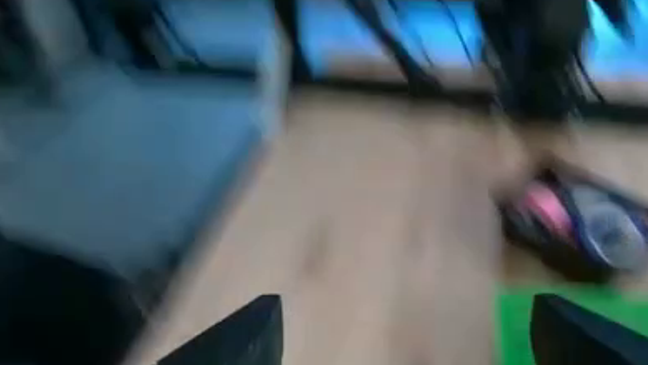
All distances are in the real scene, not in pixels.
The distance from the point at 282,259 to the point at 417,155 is 0.228 metres.
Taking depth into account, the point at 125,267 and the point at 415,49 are 0.484 metres apart.
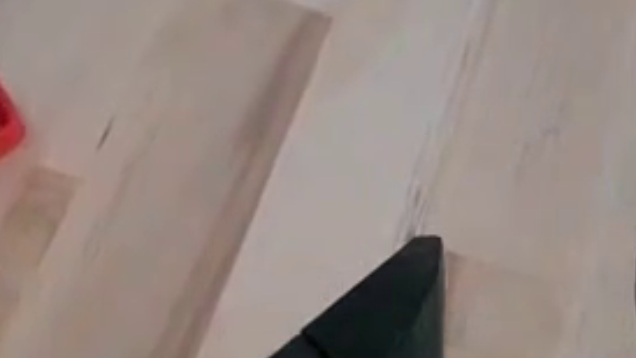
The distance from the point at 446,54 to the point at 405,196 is 0.046 metres.
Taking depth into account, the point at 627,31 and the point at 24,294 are 0.186 metres apart.
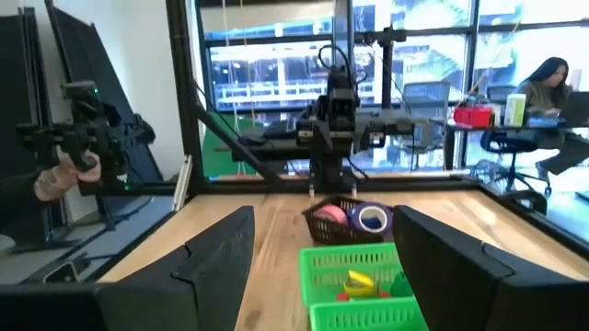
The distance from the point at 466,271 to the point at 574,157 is 4.101 metres.
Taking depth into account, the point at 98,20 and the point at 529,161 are 4.603 metres apart.
